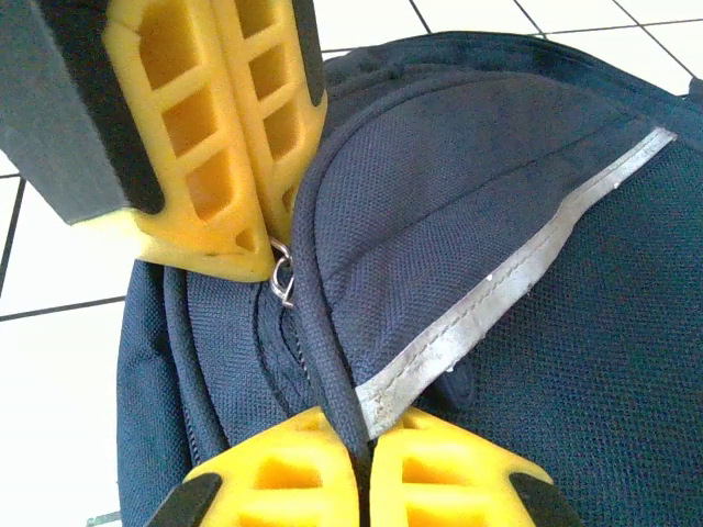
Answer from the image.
Camera distance of the point at [343, 228] in centimetres? 9.1 cm
the depth at the point at [327, 205] in centimetres? 9.3 cm
Find the depth of the point at [264, 136]. I need it in centimetres. 8.6 cm
So how far away from us is the point at [219, 336] in this picture in centimetres? 11.1 cm
